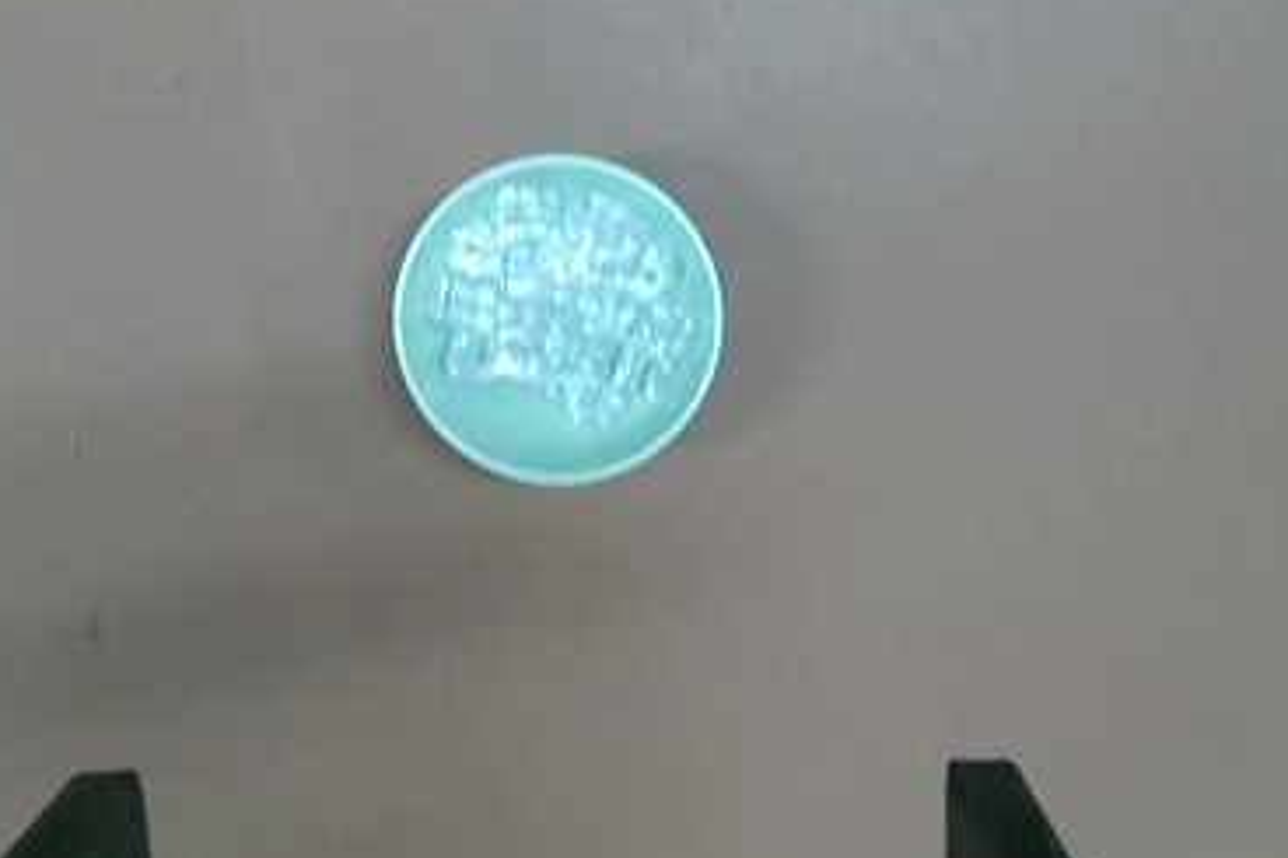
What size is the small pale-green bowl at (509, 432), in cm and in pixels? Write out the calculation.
Physical span ≈ 13.8 cm
Edge pixels: (558, 155), (558, 485)
Span in the image = 485 - 155 = 330 px
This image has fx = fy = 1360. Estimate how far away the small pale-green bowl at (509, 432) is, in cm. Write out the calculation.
Depth = focal length × physical span / span in the image = 1360 × 13.8 / 330 = 56.9 cm
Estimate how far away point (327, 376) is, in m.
0.606
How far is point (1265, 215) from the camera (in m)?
0.608
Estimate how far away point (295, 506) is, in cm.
61.3
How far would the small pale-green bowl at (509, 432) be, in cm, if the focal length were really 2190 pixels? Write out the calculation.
Depth = focal length × physical span / span in the image = 2190 × 13.8 / 330 = 91.6 cm
